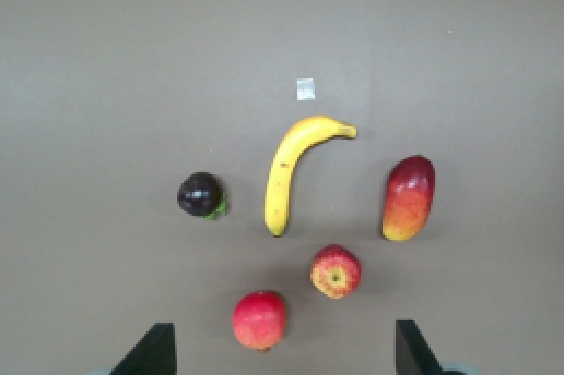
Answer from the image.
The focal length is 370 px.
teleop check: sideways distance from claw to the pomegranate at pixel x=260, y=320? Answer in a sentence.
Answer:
The left/right displacement of the pomegranate at pixel x=260, y=320 relative to the tool tip is 2.3 inches to the left.
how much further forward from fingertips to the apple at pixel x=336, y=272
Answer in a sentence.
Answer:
The gripper's remaining advance to be level with the apple at pixel x=336, y=272 is 12.8 inches.
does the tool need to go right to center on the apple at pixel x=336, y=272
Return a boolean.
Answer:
True
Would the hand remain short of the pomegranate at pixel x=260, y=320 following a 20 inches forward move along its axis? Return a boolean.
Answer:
False
